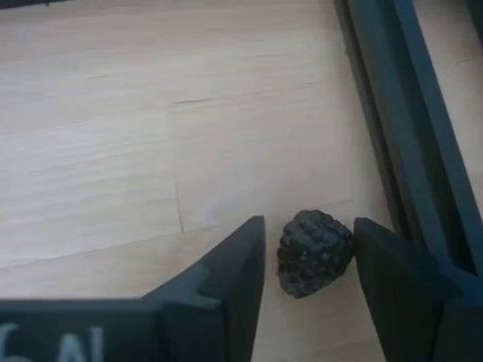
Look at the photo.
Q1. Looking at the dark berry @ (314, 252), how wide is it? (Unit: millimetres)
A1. 23 mm.

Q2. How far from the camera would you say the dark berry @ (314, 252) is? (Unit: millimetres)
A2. 100 mm.

